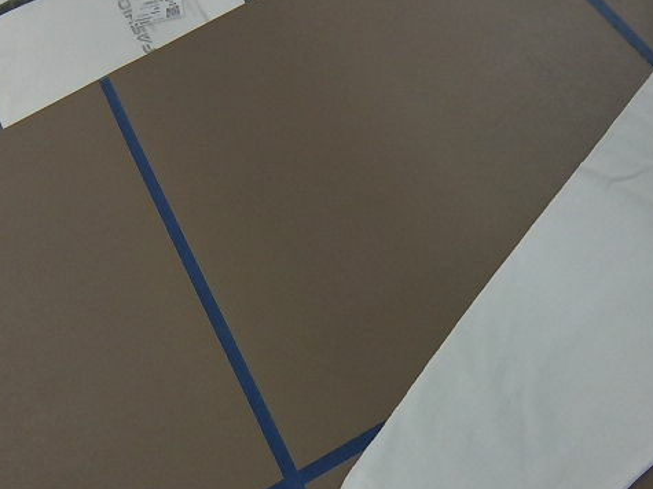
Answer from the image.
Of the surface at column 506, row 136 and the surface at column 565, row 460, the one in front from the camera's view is the surface at column 565, row 460.
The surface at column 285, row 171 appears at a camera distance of 47.3 cm.
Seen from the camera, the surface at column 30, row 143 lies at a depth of 51.6 cm.
